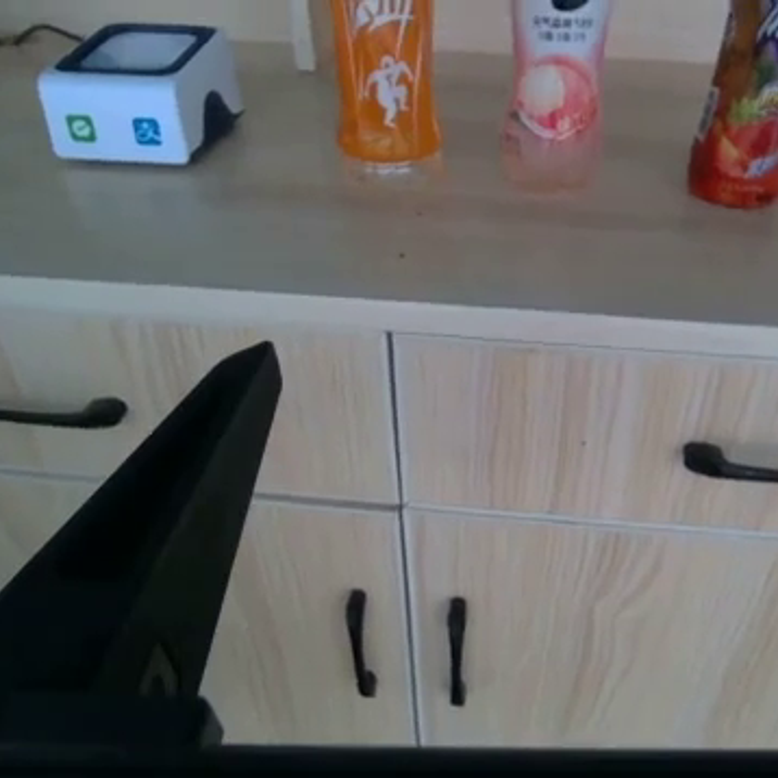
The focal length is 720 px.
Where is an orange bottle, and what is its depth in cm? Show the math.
Pixel: (392, 133)
Edges: (339, 87), (430, 82)
Size in pixels = sqrt((430 - 339)^2 + (87 - 82)^2) = 91 px
Real size: about 5.6 cm
Distance = focal length * real size / size in pixels = 720 * 5.6 / 91 = 44.3 cm
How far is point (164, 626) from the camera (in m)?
0.077
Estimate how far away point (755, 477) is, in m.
0.389
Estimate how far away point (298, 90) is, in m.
0.577
